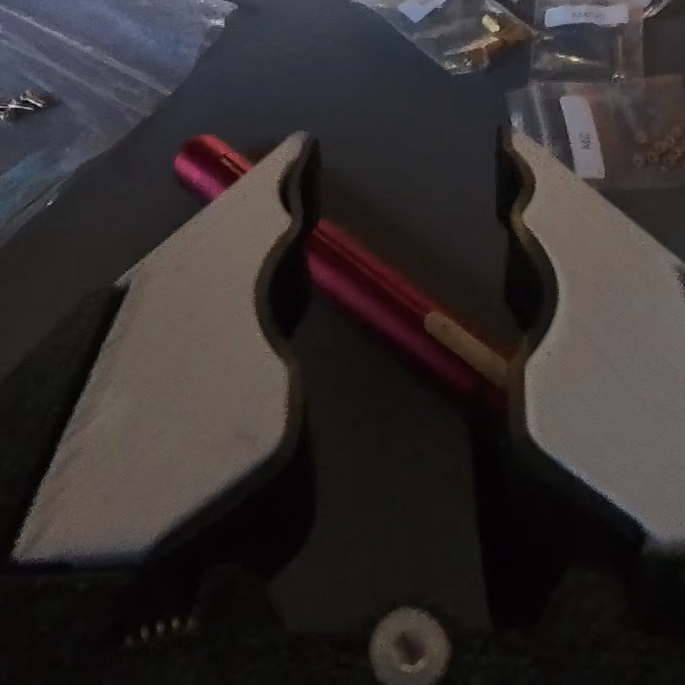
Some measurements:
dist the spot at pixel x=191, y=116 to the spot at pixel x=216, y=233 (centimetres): 15.1
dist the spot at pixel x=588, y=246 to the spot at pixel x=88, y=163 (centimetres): 18.9
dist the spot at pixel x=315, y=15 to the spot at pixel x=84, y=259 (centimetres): 12.1
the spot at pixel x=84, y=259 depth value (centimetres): 22.1
